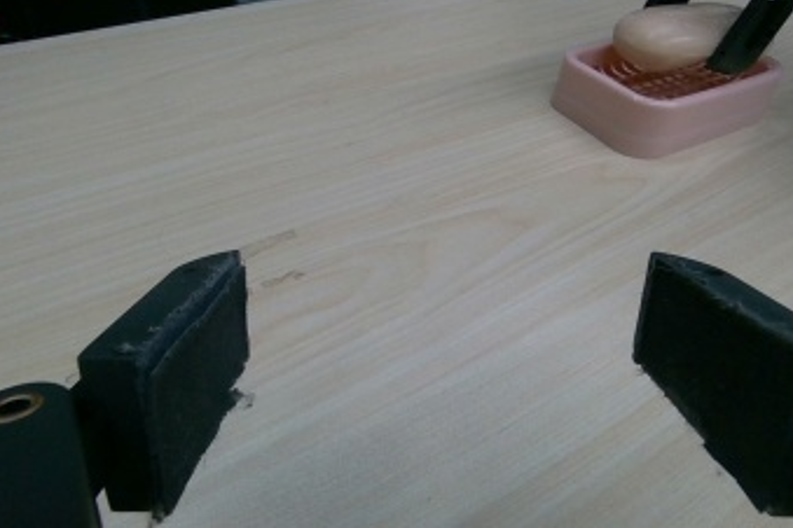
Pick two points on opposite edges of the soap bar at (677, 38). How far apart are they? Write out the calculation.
Physical size ≈ 3.6 cm
Edges: (675, 6), (679, 67)
Apparent size = √((679 − 675)² + (67 − 6)²) = 61 px
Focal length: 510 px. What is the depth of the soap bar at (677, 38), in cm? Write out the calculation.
Distance from the camera = focal length × physical size / apparent size = 510 × 3.6 / 61 = 30.1 cm
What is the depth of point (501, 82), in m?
0.359
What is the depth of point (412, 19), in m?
0.435
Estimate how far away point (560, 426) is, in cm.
17.9
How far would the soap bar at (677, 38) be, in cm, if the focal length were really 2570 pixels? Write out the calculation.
Distance from the camera = focal length × physical size / apparent size = 2570 × 3.6 / 61 = 151.7 cm
